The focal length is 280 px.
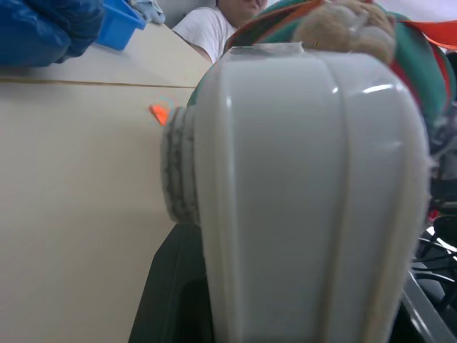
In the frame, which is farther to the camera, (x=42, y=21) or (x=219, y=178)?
(x=42, y=21)

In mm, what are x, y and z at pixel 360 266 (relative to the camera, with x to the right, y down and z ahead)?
(27, 19, 56)

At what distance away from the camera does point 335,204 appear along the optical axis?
5.3cm

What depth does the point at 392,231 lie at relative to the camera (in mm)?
55

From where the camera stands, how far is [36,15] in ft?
0.813

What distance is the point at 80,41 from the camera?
0.948ft

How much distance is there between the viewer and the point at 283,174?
0.172 ft

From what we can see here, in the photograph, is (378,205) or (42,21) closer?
(378,205)

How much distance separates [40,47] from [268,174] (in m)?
0.299

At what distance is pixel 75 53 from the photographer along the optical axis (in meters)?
0.295

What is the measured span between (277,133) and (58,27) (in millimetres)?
302

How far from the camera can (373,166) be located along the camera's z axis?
52mm

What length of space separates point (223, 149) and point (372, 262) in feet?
0.122

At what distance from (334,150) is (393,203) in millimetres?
15

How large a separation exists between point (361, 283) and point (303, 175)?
0.026 m

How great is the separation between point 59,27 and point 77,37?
1.9 cm

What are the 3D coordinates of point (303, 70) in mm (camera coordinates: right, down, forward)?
(15, -21, 57)

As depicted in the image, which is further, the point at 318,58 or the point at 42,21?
the point at 42,21

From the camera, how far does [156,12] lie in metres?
0.785

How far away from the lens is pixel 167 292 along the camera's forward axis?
0.059 meters

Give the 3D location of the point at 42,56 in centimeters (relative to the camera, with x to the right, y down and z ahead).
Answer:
(-17.6, -11.2, 26.7)
